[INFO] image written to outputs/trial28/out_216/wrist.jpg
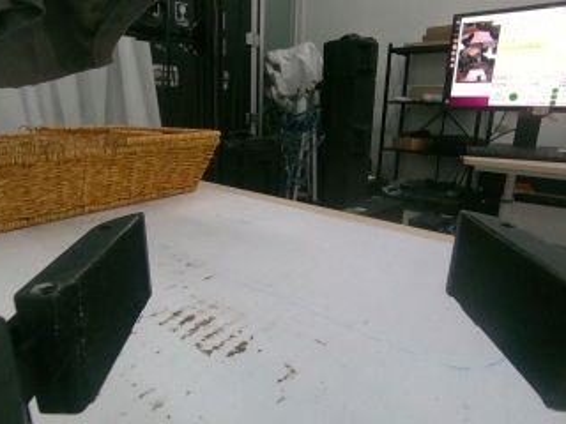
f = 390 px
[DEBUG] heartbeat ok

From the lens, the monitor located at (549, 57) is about 52 inches away.
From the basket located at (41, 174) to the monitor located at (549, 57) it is 61 inches.
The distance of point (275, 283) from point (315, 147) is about 90 inches.
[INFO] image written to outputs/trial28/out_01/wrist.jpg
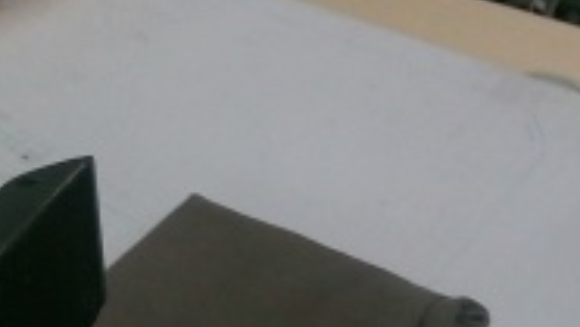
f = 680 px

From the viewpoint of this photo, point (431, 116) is 14 inches away.
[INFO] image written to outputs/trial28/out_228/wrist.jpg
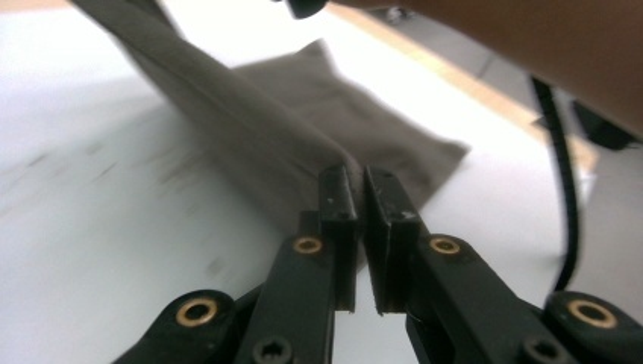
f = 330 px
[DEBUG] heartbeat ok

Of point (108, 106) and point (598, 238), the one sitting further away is point (598, 238).
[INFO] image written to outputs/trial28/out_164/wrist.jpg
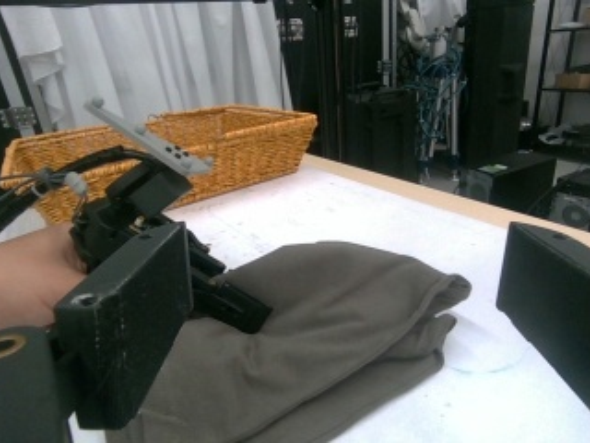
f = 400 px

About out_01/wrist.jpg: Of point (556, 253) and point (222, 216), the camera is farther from point (222, 216).
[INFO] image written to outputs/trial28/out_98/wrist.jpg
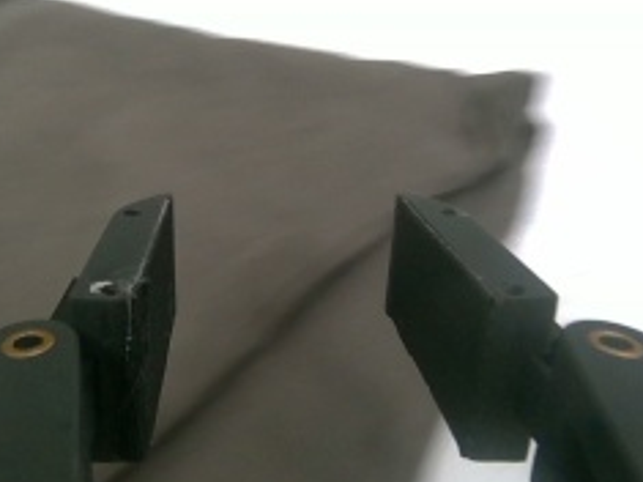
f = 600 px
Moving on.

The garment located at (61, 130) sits 9 inches from the camera.
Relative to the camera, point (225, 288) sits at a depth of 7 inches.
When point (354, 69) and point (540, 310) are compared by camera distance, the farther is point (354, 69).
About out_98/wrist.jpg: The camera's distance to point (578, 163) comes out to 8 inches.
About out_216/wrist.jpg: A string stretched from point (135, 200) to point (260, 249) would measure 9 inches.
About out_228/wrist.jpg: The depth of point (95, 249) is 7 inches.
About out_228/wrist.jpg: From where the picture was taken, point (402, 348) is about 7 inches away.
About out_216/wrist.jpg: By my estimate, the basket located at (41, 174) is 15 inches from the camera.
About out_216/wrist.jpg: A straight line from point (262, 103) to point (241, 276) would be 98 inches long.
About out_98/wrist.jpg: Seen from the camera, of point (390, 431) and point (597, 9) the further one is point (597, 9).
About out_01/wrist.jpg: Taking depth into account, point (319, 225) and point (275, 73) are 5 inches apart.
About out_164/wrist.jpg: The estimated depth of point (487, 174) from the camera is 59 inches.
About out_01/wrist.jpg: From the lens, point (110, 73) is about 17 inches away.
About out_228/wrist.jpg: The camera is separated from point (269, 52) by 15 inches.
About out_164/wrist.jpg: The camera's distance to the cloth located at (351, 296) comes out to 11 inches.
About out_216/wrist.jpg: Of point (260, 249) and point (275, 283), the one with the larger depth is point (260, 249).
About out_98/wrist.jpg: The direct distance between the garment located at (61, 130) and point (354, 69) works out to 5 inches.
